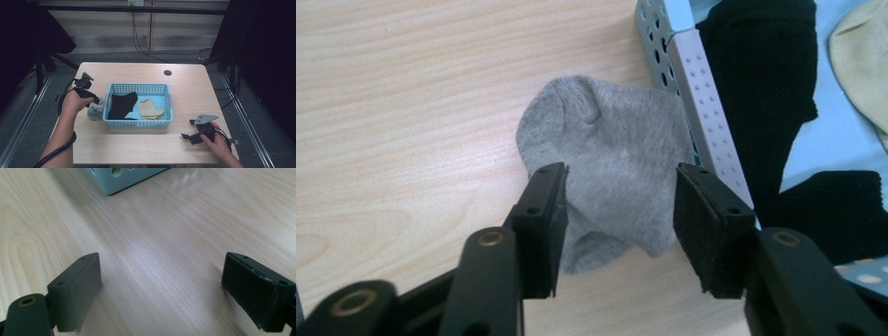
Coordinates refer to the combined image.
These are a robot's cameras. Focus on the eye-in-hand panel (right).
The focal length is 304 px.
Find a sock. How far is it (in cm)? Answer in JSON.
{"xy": [617, 161], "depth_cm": 19.2}
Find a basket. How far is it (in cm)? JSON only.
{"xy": [697, 77], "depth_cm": 12.4}
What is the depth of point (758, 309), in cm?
6.7
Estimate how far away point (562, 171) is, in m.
0.099
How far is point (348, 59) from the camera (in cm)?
19.0
